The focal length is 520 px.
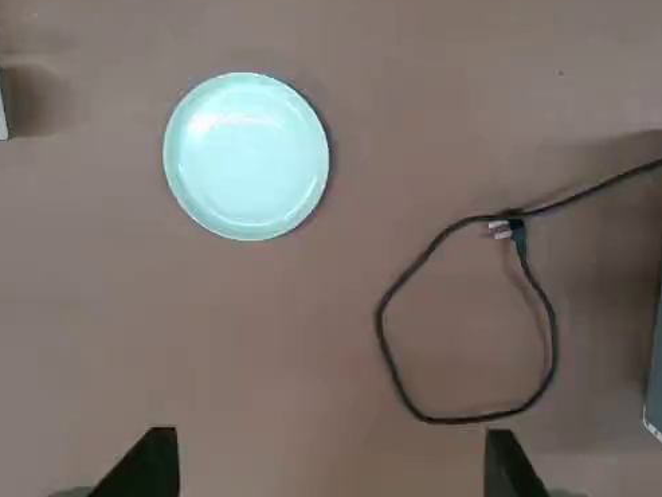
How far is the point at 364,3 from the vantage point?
1.732ft

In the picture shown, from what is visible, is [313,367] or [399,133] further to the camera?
[313,367]

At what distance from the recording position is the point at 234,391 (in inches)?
24.26

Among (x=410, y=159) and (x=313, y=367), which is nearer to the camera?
(x=410, y=159)

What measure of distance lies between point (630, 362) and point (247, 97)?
52.6 centimetres

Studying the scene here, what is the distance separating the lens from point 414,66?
1.761 ft

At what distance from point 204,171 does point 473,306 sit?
1.083 ft

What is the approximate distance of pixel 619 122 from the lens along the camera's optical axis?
536 millimetres

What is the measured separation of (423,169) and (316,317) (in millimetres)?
203

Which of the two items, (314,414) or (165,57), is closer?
(165,57)

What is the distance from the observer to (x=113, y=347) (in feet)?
2.012

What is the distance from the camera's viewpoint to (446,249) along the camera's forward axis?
1.872 feet

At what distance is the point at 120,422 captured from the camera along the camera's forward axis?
2.072 feet

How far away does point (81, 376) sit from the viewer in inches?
24.51

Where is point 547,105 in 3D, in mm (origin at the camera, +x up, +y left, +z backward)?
(150, -227, -537)

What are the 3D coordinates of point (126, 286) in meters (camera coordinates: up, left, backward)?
(-0.044, 0.229, -0.598)

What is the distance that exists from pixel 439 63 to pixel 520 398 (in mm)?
390

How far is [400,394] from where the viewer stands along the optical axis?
1.984ft

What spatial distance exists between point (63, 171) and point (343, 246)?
310mm

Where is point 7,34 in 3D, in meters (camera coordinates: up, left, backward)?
(0.216, 0.325, -0.550)

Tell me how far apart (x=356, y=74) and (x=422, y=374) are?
34.1 centimetres
